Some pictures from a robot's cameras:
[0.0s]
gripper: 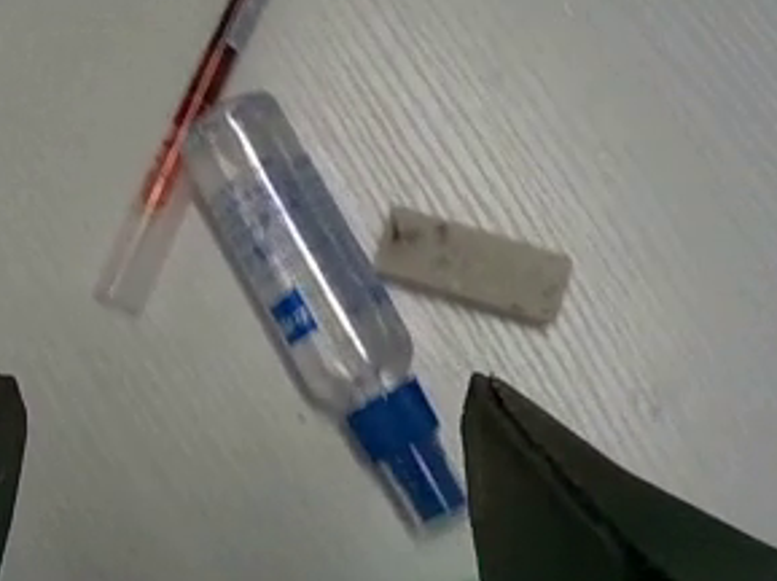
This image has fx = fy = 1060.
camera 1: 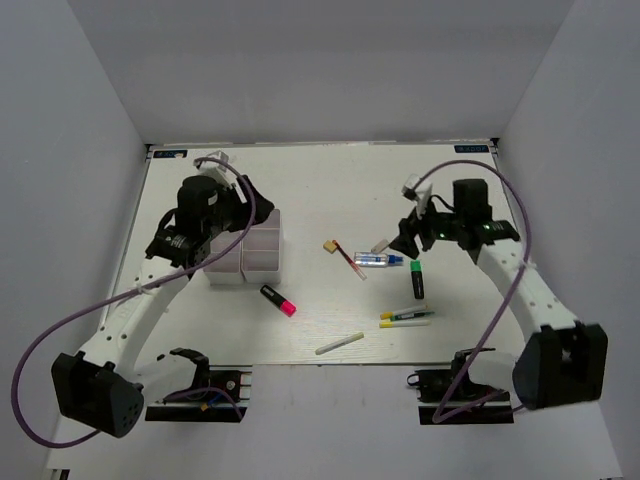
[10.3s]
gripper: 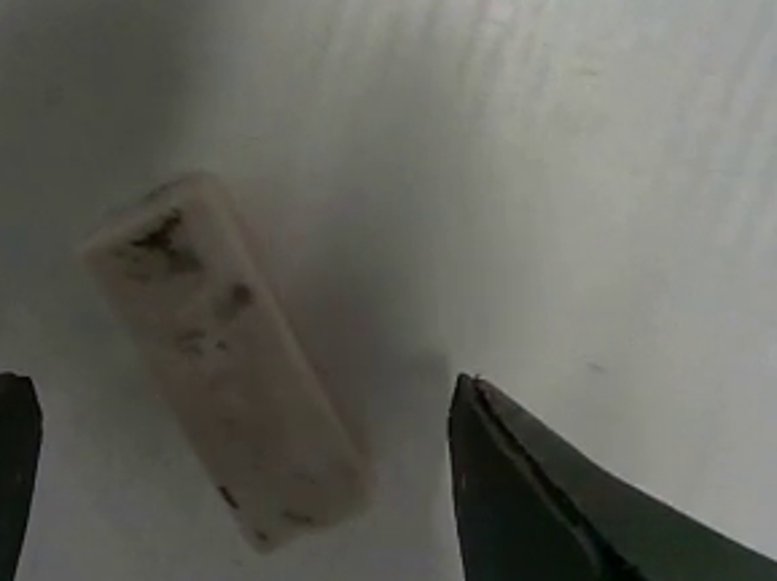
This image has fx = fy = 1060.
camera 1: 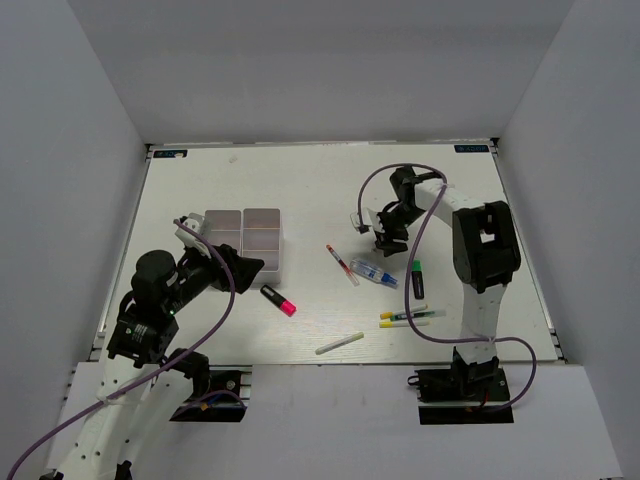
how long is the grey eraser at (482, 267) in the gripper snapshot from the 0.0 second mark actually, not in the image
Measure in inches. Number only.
2.1

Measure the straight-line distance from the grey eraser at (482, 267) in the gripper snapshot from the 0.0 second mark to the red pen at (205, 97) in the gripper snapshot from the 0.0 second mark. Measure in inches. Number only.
3.8

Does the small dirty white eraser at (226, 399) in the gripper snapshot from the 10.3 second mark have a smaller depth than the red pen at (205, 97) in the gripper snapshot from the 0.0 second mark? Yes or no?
Yes.

